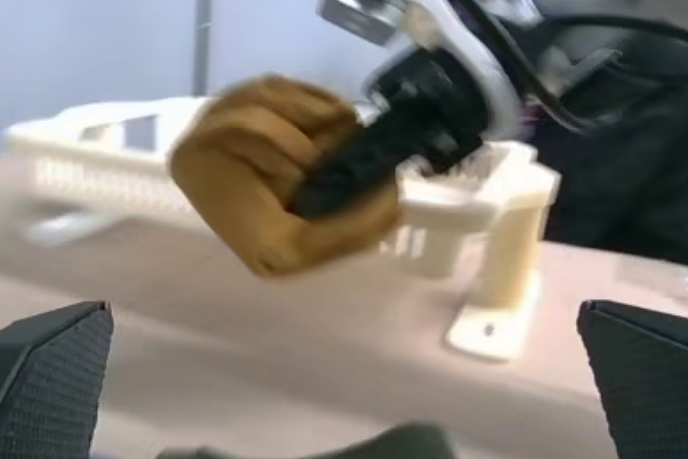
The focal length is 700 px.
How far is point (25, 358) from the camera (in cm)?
7.4
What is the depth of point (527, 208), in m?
0.45
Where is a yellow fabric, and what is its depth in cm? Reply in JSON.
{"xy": [256, 140], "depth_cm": 30.9}
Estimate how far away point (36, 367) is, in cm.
7.4
